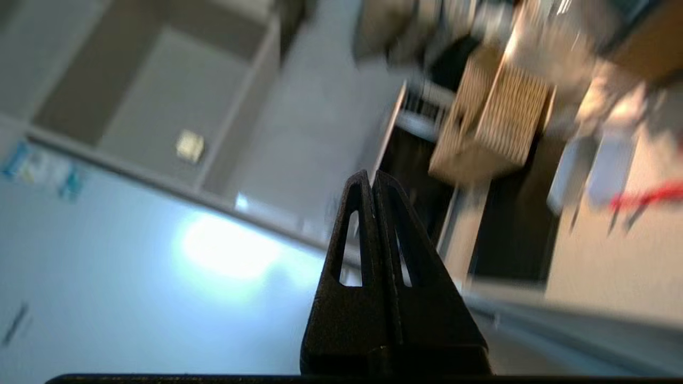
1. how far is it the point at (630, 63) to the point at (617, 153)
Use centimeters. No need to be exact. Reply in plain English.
It comes to 14 cm.
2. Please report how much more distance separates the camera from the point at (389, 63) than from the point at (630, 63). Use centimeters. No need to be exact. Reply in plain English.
It's 103 cm deeper.
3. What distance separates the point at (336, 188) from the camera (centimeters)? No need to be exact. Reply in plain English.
The camera is 143 cm from the point at (336, 188).
